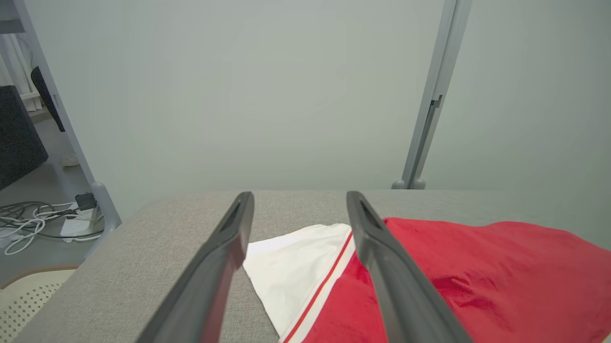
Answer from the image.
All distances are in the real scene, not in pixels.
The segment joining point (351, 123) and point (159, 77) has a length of 49.2cm.
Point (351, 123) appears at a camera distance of 64.2cm.
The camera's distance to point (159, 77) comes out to 54.9cm.
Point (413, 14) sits 53.0cm from the camera.
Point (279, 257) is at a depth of 28.4cm.
